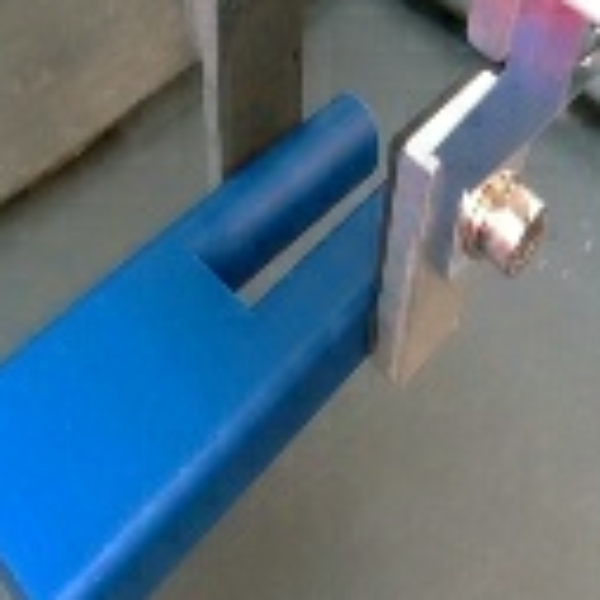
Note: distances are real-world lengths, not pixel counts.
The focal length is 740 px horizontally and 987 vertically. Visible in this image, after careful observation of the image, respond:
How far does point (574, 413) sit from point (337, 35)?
0.481ft

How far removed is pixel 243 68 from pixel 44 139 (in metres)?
0.112

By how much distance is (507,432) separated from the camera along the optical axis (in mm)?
196

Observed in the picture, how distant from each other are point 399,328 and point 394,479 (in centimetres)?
6.5

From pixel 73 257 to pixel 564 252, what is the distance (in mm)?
151

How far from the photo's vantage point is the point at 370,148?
6.59 inches

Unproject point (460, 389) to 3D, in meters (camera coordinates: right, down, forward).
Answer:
(0.044, 0.019, 0.203)

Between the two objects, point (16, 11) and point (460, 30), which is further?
point (460, 30)

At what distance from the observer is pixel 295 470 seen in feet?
0.612

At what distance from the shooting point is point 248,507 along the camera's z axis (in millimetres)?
180

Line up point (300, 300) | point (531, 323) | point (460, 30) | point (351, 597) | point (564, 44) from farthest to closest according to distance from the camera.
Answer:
point (460, 30) → point (531, 323) → point (351, 597) → point (300, 300) → point (564, 44)

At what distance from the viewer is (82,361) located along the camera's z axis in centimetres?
12.0

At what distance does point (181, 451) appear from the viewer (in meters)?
0.114

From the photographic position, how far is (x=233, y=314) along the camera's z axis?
5.10 inches

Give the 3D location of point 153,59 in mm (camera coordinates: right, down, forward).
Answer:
(-49, -60, 254)

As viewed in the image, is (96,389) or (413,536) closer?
(96,389)

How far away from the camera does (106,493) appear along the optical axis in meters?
0.108

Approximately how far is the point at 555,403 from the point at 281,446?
0.104m

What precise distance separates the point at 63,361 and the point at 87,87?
0.449 ft

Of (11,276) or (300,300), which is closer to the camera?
(300,300)

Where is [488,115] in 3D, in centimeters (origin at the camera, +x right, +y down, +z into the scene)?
(2.9, -2.1, 11.6)

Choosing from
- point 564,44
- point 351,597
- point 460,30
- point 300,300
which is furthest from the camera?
point 460,30

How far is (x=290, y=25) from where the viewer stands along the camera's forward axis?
5.82 inches
